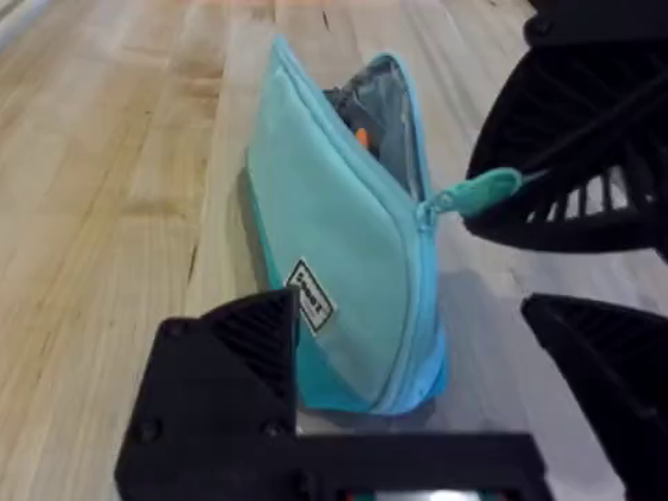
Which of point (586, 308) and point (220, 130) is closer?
point (586, 308)

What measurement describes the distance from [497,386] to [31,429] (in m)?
0.229

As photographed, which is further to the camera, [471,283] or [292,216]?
[471,283]

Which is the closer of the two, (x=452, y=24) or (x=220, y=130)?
(x=220, y=130)

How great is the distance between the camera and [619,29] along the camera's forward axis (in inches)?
6.28

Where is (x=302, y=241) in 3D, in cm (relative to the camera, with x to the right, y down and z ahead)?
(-1.5, -0.4, 24.5)

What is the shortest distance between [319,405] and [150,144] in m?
0.226

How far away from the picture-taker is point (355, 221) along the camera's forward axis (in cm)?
21.7

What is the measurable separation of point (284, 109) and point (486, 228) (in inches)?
4.91

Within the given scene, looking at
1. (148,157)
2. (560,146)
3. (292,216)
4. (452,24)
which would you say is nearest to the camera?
(560,146)

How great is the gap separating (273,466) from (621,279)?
1.160ft

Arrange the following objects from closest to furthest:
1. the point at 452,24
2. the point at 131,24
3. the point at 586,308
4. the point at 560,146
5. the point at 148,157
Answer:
1. the point at 560,146
2. the point at 586,308
3. the point at 148,157
4. the point at 131,24
5. the point at 452,24

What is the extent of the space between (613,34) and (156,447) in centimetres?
17.2

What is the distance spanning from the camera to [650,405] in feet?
0.568

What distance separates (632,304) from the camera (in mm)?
359

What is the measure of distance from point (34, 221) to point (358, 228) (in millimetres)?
194

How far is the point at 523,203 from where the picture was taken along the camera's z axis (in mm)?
173

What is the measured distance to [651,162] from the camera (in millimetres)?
150

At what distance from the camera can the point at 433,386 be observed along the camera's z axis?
0.763ft

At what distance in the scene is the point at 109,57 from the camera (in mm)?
423

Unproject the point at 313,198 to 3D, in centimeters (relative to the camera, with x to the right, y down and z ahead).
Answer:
(-1.0, -2.5, 23.9)

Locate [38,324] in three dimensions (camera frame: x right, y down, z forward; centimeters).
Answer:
(-14.4, 3.6, 23.9)

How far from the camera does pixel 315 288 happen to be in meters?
0.237
